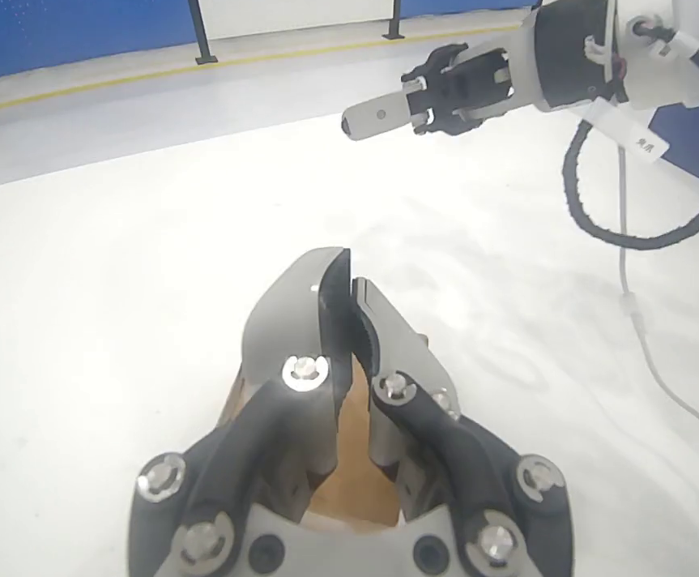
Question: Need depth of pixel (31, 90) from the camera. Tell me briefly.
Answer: Maybe 101.2 inches.

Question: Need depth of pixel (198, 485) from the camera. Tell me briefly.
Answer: Maybe 2.7 inches.

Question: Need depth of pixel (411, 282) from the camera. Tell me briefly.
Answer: Maybe 12.9 inches.

